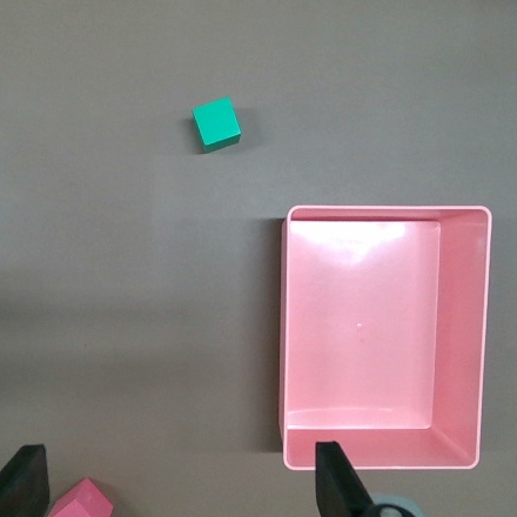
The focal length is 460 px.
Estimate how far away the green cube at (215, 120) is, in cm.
55.0
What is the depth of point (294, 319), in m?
0.635
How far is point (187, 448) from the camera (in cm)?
65.2
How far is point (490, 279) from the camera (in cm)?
62.9
